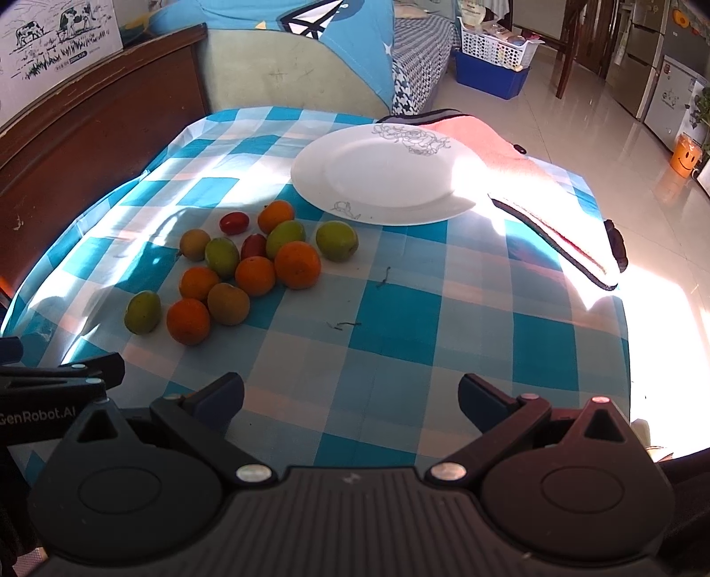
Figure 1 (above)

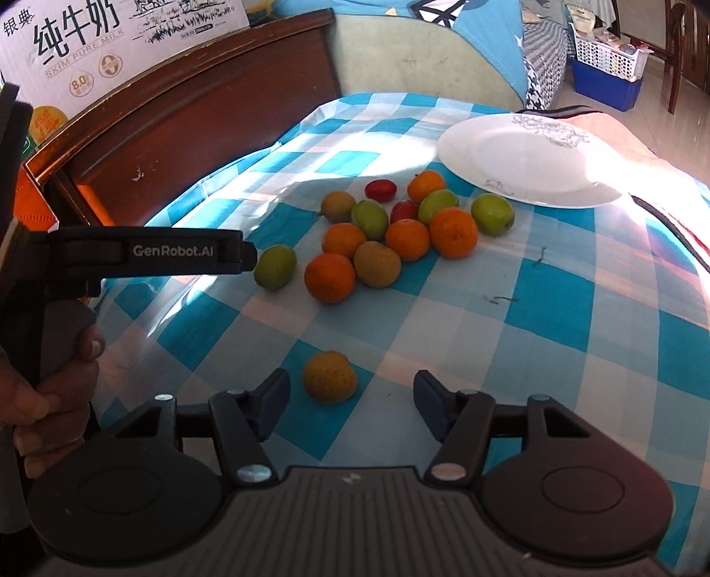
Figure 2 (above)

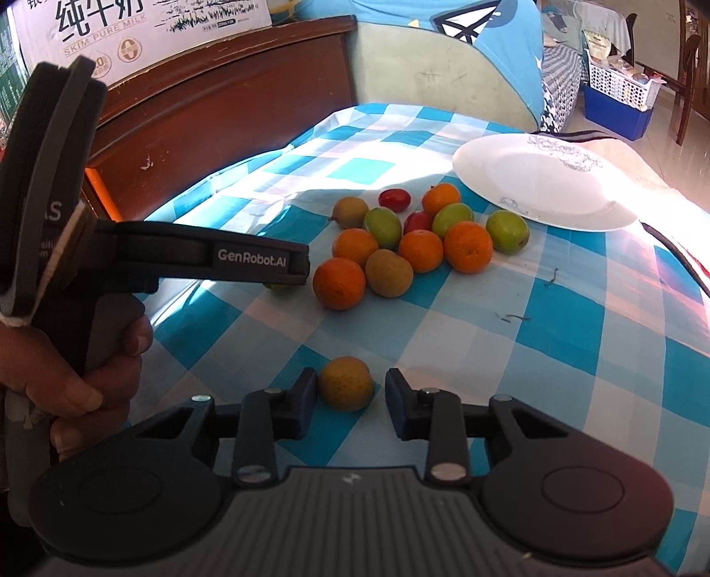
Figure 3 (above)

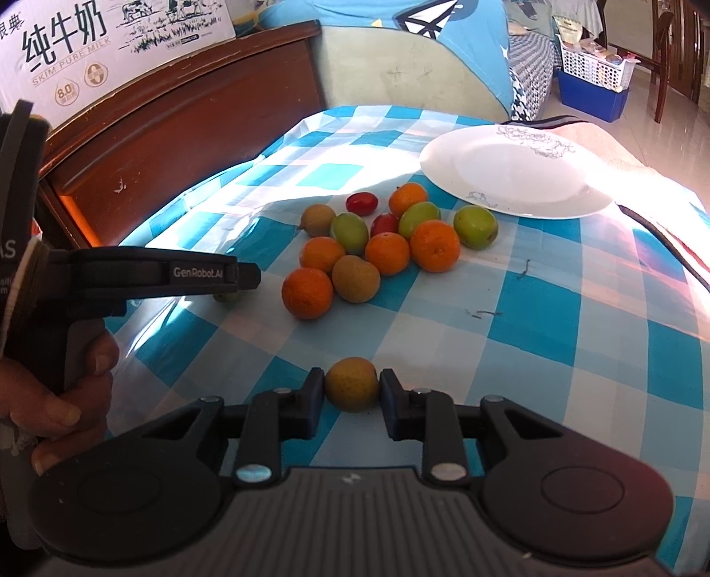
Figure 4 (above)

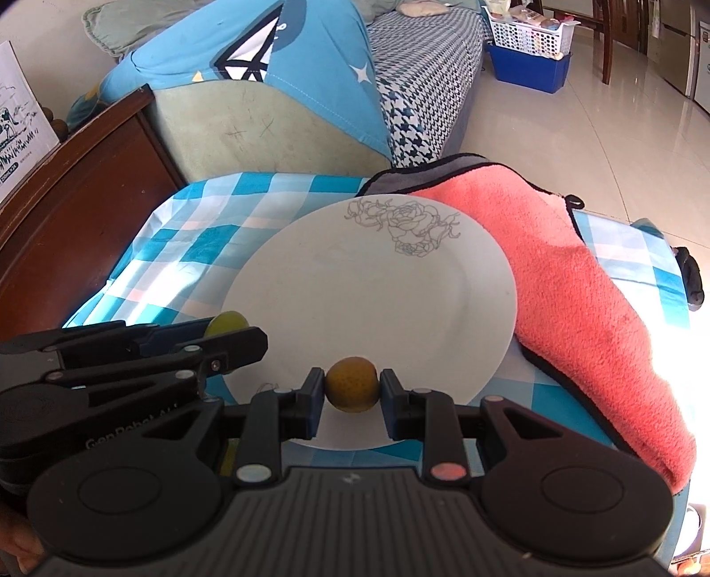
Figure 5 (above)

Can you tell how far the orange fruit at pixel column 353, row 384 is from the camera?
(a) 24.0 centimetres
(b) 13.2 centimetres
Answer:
(b) 13.2 centimetres
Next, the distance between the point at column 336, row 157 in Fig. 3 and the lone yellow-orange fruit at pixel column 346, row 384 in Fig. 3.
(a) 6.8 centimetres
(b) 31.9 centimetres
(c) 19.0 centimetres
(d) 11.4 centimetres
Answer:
(b) 31.9 centimetres
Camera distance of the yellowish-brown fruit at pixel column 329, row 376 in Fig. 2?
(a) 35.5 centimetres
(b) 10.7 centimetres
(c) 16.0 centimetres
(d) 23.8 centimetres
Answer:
(c) 16.0 centimetres
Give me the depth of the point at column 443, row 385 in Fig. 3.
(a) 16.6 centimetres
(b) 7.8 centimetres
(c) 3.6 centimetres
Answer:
(a) 16.6 centimetres
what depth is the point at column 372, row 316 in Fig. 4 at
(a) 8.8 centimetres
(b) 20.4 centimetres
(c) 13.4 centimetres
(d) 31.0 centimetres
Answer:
(b) 20.4 centimetres
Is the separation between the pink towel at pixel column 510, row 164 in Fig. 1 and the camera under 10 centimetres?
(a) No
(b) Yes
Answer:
(a) No
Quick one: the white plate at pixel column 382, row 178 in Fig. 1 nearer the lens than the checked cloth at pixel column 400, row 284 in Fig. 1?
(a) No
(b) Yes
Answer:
(a) No
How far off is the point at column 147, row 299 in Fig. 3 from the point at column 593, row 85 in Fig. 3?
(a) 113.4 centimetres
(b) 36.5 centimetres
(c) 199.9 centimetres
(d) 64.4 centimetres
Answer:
(c) 199.9 centimetres
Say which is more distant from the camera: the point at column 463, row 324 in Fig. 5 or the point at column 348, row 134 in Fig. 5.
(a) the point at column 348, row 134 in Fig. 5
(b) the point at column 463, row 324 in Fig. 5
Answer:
(a) the point at column 348, row 134 in Fig. 5
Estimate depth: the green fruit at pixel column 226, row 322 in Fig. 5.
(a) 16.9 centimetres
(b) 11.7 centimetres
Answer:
(a) 16.9 centimetres
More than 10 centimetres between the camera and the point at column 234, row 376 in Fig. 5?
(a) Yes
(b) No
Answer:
(a) Yes
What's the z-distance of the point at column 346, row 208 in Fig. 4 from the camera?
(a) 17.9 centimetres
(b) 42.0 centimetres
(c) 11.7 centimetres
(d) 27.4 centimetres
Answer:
(d) 27.4 centimetres
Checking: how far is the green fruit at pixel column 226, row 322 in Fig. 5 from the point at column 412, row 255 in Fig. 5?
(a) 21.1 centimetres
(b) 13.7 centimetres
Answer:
(b) 13.7 centimetres
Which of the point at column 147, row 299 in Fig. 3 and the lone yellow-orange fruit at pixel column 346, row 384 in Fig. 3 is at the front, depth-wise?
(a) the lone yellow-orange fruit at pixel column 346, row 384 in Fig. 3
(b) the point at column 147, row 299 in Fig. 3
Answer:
(a) the lone yellow-orange fruit at pixel column 346, row 384 in Fig. 3
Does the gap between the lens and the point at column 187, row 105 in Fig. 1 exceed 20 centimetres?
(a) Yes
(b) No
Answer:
(a) Yes
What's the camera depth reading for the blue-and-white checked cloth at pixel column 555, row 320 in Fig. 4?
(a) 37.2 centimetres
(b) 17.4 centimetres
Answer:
(b) 17.4 centimetres
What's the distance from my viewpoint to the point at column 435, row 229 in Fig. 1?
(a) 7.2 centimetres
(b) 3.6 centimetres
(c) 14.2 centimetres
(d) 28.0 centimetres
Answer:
(d) 28.0 centimetres
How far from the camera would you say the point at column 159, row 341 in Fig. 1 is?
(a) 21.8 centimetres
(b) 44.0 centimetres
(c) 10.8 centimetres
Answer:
(a) 21.8 centimetres
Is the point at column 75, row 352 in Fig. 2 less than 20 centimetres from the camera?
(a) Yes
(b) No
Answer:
(a) Yes
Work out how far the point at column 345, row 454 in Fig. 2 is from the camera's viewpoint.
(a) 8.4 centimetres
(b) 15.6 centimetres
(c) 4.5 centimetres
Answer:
(b) 15.6 centimetres
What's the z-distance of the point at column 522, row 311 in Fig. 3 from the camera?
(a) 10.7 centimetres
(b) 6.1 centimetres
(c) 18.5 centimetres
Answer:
(c) 18.5 centimetres
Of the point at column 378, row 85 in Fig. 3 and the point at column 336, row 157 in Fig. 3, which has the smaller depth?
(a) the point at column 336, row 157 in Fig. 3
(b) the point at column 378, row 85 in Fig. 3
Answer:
(a) the point at column 336, row 157 in Fig. 3
